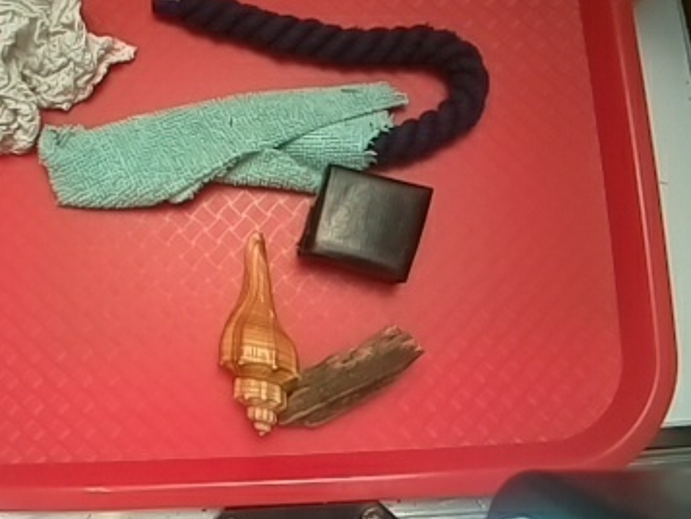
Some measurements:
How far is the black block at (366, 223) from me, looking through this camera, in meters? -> 0.276 meters.
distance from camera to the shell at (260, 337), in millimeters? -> 262 millimeters.
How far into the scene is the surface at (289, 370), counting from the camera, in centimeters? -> 26.2 centimeters.
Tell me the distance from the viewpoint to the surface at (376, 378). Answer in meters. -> 0.272 meters.
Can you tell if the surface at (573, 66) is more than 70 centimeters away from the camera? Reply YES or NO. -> NO.
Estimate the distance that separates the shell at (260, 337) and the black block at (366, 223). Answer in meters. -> 0.065 meters.
